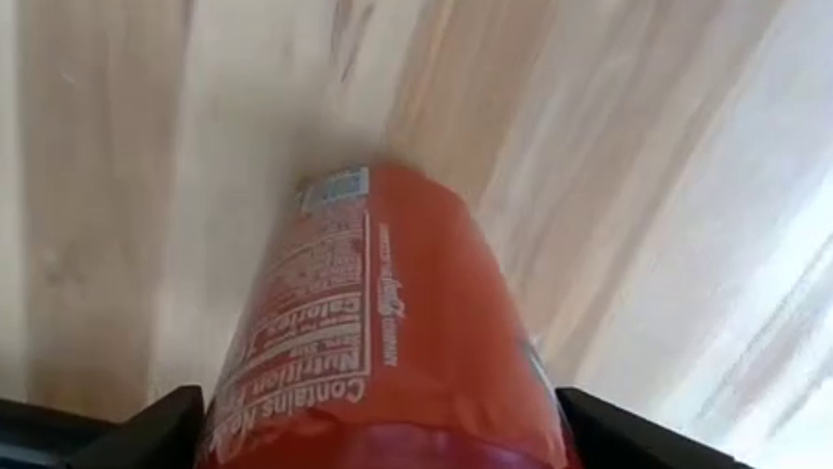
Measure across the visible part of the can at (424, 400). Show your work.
Actual span ≈ 5.0 cm
Edge pixels: (212, 402), (554, 400)
Span in pixels = √((554 - 212)² + (402 - 400)²) = 342 px
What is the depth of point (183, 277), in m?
0.188
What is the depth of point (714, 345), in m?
0.191
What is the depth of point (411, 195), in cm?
14.3
